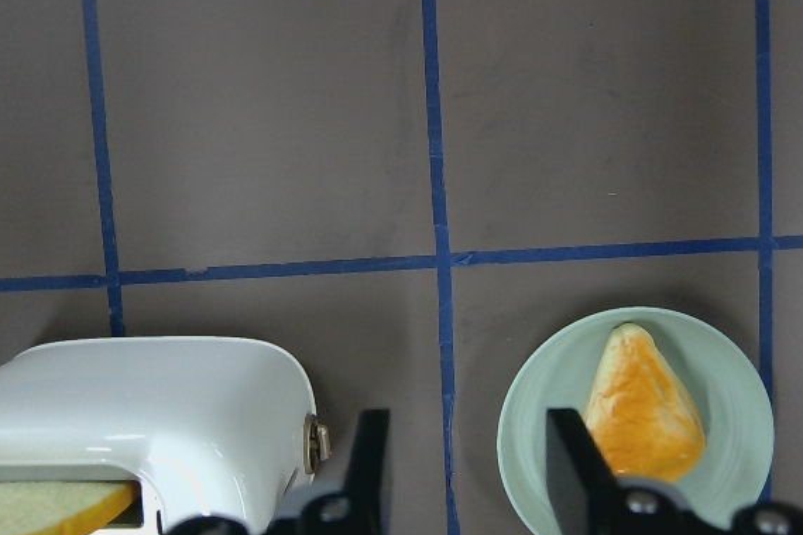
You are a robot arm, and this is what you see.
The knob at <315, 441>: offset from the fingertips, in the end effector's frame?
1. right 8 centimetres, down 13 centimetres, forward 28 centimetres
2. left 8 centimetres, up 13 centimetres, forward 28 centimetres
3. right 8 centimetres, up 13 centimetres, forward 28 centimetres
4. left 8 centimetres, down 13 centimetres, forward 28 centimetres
4.
